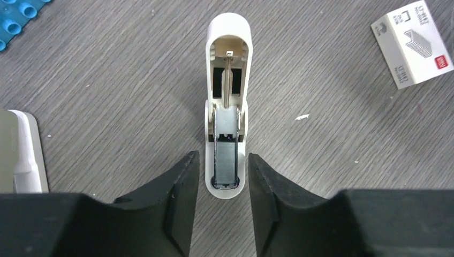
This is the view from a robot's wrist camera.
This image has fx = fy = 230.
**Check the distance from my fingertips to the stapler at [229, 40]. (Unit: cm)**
7.4 cm

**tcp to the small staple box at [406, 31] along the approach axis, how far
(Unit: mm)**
72 mm

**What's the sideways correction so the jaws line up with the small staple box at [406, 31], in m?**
right by 0.128 m

